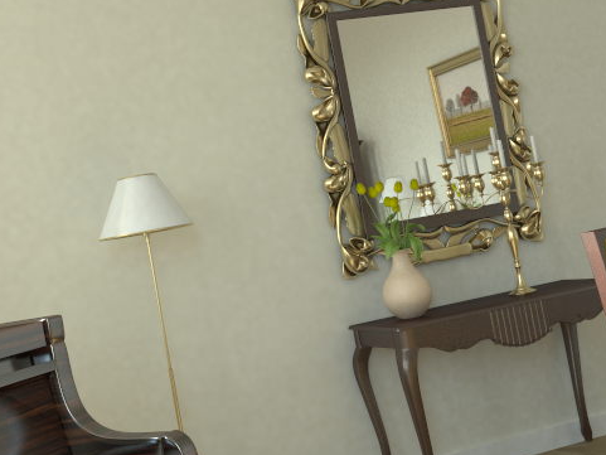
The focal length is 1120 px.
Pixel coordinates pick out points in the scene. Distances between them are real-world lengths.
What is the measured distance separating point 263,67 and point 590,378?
86.3 inches

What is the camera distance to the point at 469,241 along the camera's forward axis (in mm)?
5298

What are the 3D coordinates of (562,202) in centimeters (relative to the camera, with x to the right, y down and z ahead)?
(126, -13, 552)

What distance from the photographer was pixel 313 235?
5.01m

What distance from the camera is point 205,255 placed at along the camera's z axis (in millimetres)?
4816

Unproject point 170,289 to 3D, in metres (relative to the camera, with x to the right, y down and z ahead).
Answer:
(-0.56, 0.26, 4.75)

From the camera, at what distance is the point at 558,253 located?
5494 mm

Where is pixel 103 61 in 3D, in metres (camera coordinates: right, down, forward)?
(-0.85, -0.71, 4.70)

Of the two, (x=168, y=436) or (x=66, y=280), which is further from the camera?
(x=66, y=280)

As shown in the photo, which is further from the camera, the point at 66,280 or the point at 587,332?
the point at 587,332

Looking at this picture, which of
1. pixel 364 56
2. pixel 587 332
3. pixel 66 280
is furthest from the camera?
pixel 587 332

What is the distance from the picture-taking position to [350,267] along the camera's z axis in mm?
5008

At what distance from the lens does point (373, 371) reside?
5.08 meters

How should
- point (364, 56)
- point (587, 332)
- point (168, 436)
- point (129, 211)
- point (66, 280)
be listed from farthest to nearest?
point (587, 332), point (364, 56), point (66, 280), point (129, 211), point (168, 436)

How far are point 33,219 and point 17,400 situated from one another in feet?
8.56

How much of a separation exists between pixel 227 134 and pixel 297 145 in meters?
0.34

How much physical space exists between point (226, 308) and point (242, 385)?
337 mm

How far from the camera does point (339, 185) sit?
5002 mm

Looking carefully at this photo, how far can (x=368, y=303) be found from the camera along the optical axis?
509 cm

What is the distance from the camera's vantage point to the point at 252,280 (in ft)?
16.0

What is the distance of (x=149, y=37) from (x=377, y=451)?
2.09 metres

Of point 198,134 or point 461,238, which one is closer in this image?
point 198,134

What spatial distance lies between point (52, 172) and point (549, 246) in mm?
2425
